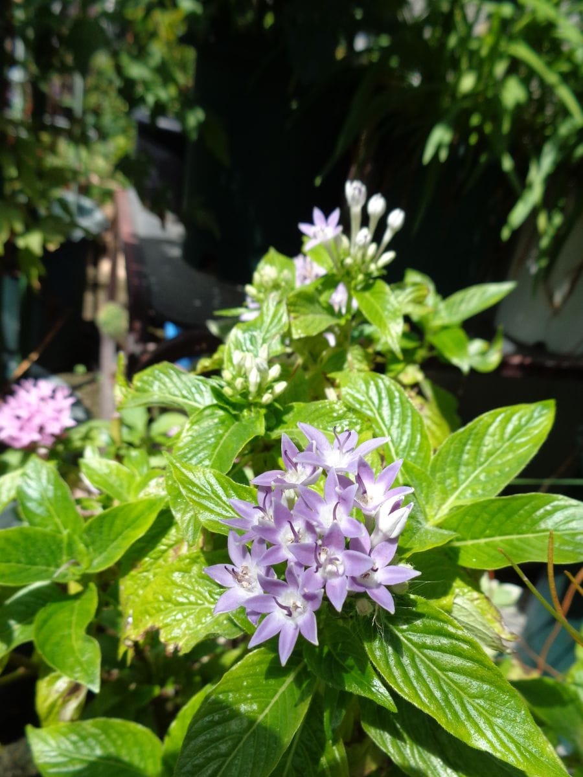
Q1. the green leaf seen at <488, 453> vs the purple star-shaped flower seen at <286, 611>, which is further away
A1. the green leaf

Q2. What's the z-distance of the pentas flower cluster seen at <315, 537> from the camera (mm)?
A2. around 166mm

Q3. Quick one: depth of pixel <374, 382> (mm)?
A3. around 226mm

